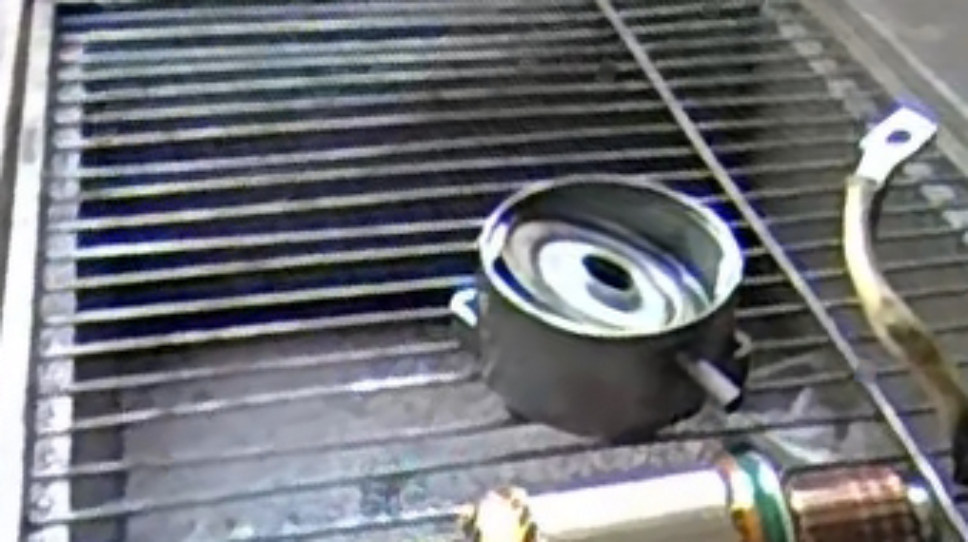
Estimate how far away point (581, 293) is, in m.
0.586
